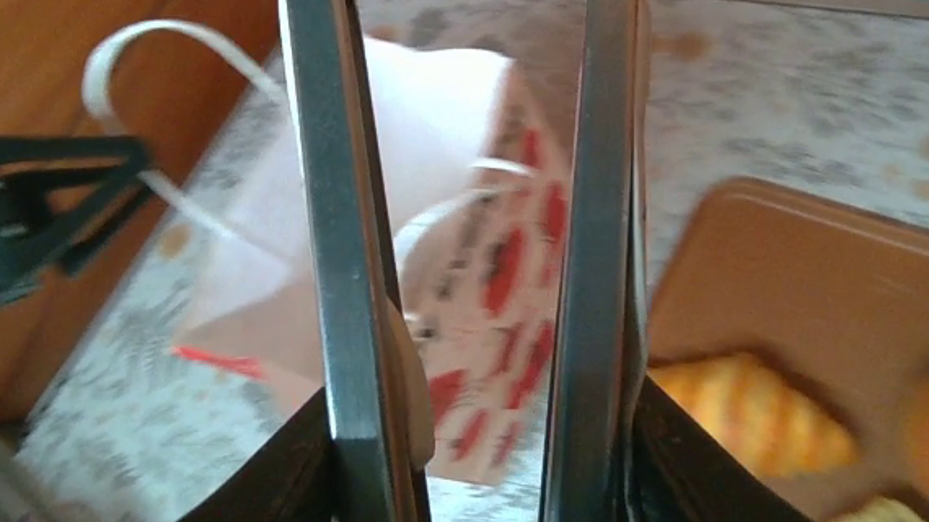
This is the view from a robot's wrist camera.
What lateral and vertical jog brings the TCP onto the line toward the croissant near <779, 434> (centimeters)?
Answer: 18.6 right, then 23.9 down
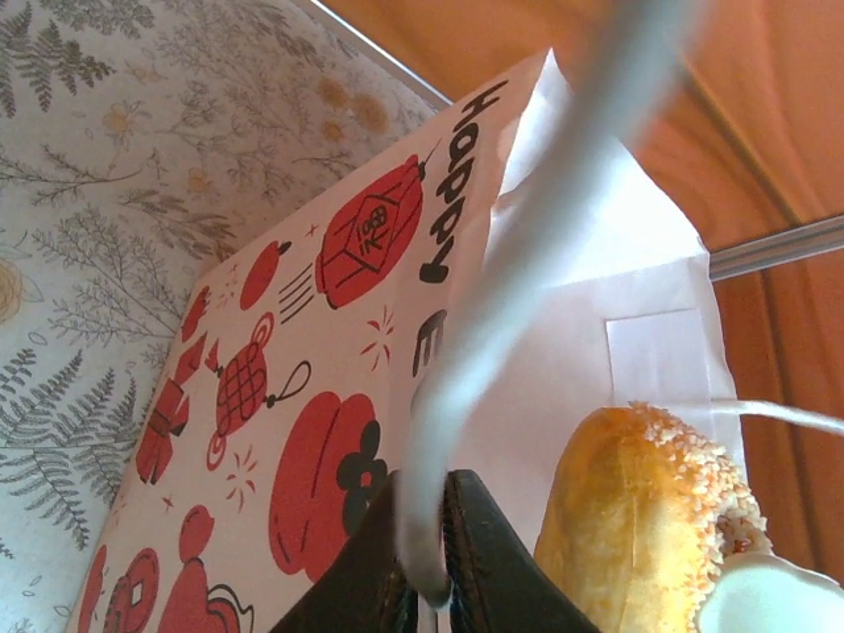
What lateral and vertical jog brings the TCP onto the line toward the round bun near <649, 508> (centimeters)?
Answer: 4.3 right, then 0.7 down
